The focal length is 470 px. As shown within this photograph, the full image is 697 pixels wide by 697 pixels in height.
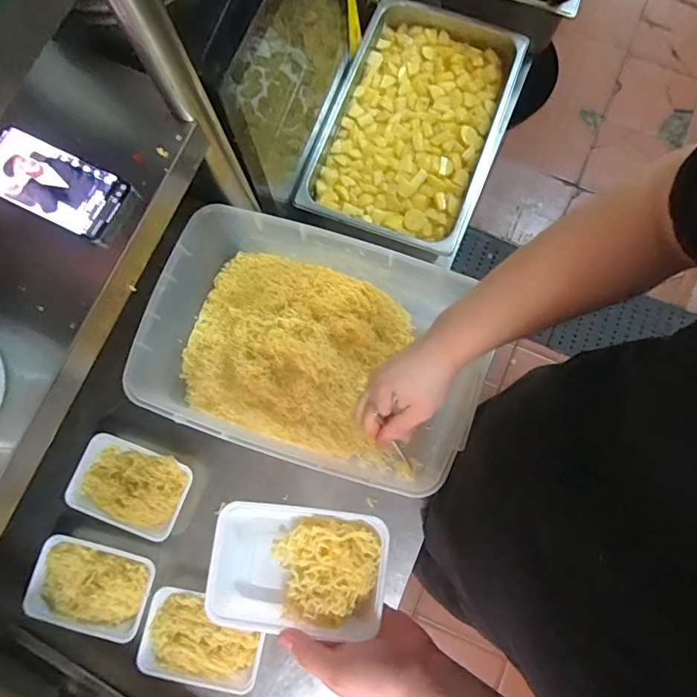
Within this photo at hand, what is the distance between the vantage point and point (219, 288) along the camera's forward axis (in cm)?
75.0

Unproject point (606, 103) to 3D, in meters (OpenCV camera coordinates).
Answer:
(0.964, -0.909, 1.742)

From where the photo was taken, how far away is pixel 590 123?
5.671 feet

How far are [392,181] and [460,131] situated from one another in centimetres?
18.0

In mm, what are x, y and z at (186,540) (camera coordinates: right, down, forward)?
(-250, 300, 735)

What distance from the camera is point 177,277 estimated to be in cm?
66.7

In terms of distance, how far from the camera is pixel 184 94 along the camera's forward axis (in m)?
0.507

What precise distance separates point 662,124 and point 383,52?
1.315 m

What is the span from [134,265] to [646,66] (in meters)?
2.009

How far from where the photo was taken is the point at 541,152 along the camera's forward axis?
65.44 inches

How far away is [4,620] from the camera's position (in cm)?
67.3

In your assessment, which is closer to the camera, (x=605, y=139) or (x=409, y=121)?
(x=409, y=121)

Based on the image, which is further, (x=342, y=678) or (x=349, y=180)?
(x=349, y=180)

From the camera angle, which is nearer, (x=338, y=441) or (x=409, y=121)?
(x=338, y=441)

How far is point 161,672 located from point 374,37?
1.227 metres

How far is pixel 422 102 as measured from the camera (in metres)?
1.013

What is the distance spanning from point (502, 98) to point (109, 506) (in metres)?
1.063

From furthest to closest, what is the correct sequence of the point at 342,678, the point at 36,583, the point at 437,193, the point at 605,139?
the point at 605,139 → the point at 437,193 → the point at 36,583 → the point at 342,678

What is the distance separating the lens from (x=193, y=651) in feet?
2.086

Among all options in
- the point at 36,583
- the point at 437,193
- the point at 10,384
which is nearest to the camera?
the point at 10,384

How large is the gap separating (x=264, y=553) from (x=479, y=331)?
31.9 centimetres

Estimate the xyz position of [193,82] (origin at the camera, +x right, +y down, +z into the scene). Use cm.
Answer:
(-15.6, -26.8, 50.7)

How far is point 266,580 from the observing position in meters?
0.471
